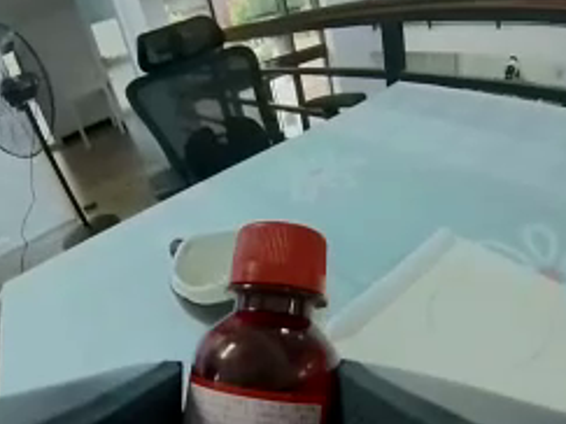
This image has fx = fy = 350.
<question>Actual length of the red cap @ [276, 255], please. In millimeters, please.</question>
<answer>25 millimeters.</answer>
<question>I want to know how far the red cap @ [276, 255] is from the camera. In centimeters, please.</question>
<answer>9.6 centimeters.</answer>
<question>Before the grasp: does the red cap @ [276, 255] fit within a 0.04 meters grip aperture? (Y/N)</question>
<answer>Y.</answer>
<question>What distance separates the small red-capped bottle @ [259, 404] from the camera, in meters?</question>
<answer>0.079 meters.</answer>
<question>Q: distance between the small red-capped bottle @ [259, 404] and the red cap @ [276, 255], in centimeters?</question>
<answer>3.9 centimeters.</answer>
